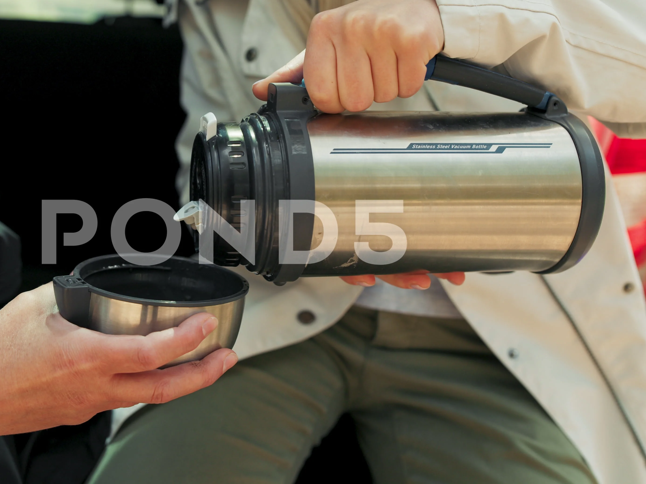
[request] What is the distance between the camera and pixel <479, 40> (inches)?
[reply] It's 22.7 in away.
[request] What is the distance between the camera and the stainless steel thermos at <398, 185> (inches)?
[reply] It's 21.6 in away.
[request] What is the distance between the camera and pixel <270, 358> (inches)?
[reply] It's 30.3 in away.
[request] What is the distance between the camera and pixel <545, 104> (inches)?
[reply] It's 23.5 in away.
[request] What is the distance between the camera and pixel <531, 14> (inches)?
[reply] It's 23.0 in away.
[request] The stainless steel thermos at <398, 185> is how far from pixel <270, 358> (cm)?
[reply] 27.4 cm or so.
